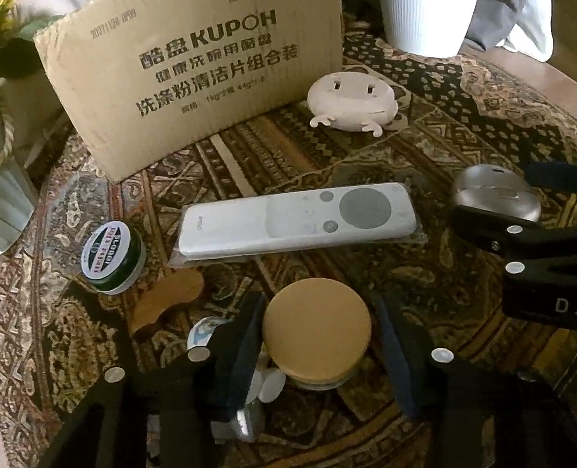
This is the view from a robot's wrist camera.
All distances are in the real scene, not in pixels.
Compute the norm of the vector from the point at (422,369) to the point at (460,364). 1 cm
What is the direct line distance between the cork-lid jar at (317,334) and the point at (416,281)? 7 cm
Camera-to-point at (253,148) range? 22 cm
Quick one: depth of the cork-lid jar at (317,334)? 10 cm
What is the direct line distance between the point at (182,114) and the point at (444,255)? 21 cm
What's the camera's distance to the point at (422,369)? 7 cm
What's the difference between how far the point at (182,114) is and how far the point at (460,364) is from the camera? 14 cm
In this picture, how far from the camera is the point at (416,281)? 14 cm
